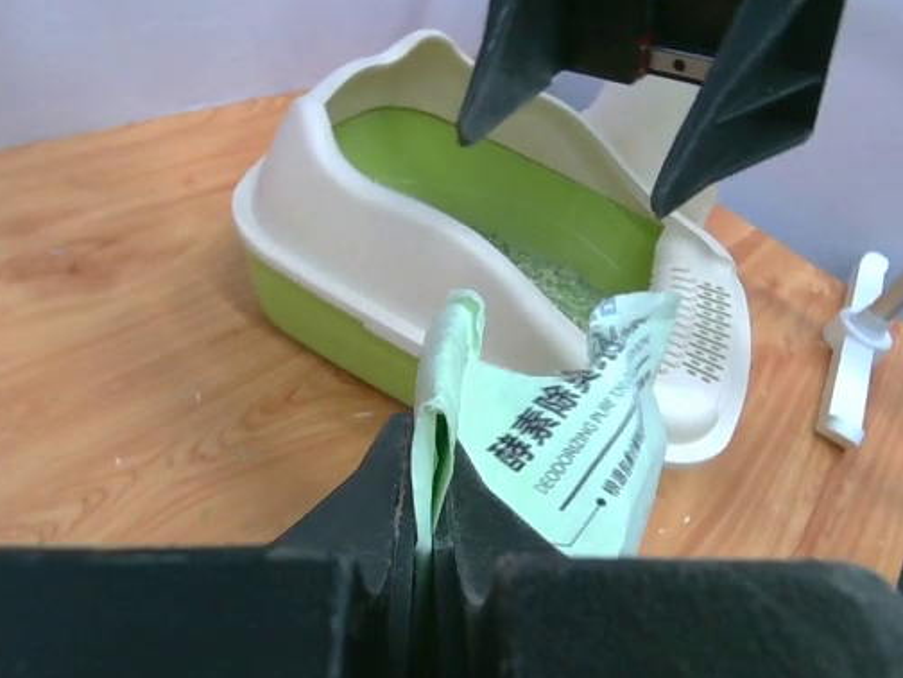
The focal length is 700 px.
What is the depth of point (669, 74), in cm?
31.2
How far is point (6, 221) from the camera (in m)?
0.499
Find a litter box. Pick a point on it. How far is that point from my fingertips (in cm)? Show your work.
Where the fingertips would meet: at (425, 434), depth: about 14.9 cm
Litter box: at (368, 216), depth: about 39.4 cm
Ahead = object depth - fingertip depth = 39.4 - 14.9 = 24.5 cm
Right of the fingertips: about -3.3 cm
Down from the fingertips: about -9.2 cm
Straight-line distance = sqrt(ahead^2 + right^2 + down^2) = sqrt(24.5^2 + (-3.3)^2 + (-9.2)^2) = 26.4 cm
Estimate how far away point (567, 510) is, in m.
0.185
